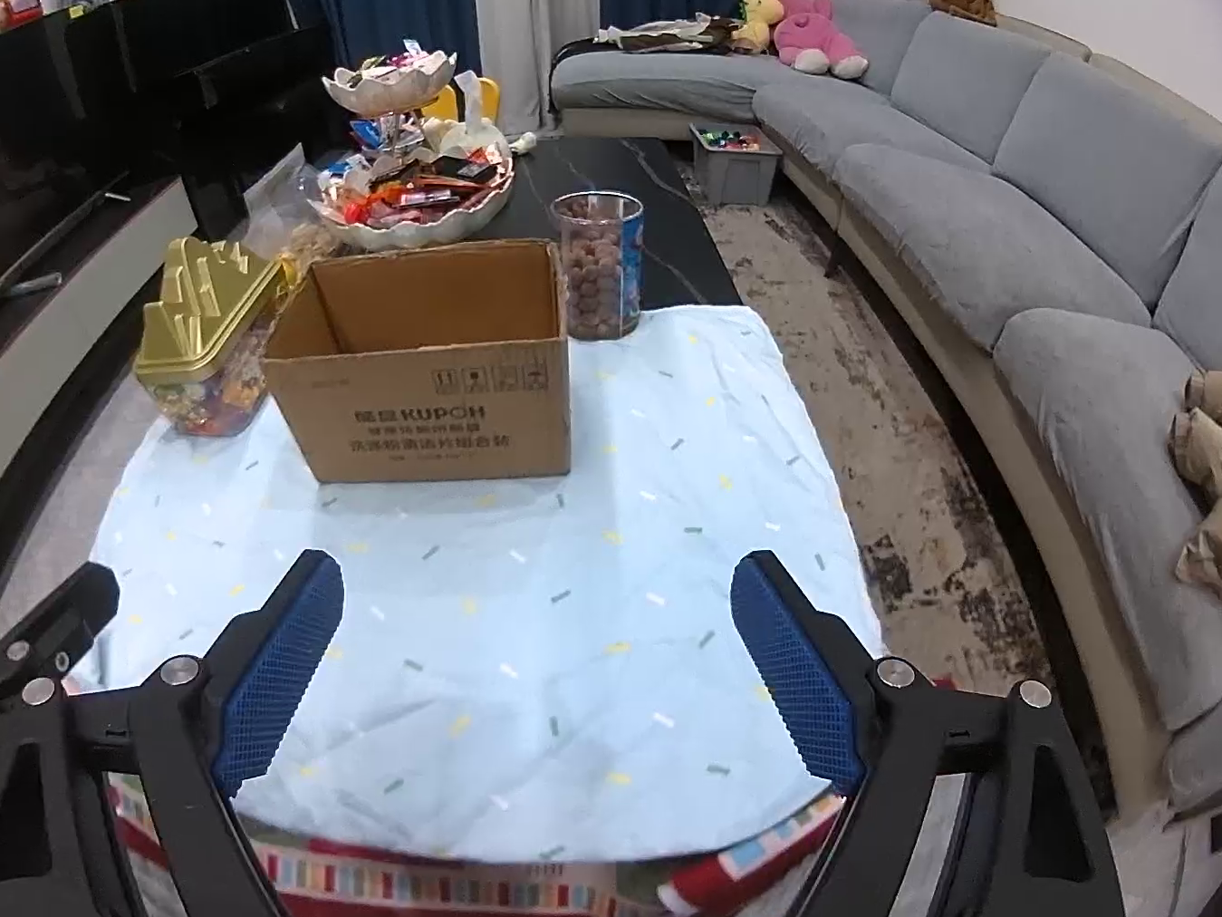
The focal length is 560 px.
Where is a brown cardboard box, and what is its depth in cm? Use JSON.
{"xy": [426, 364], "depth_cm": 38.7}
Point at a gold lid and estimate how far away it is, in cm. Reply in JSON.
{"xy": [214, 286], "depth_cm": 51.6}
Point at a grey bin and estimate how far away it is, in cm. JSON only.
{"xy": [733, 176], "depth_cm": 167.7}
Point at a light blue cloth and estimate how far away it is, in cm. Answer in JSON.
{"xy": [536, 679], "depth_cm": 34.7}
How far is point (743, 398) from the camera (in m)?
0.524
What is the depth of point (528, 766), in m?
0.300
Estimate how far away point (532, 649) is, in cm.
36.4
